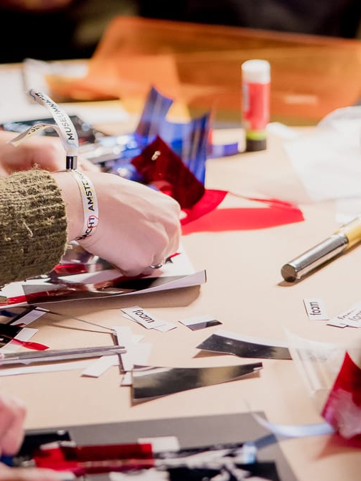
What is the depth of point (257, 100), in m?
1.76
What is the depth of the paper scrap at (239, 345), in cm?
119.3
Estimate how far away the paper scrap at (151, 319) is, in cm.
126.7
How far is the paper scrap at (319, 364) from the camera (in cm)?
115.7
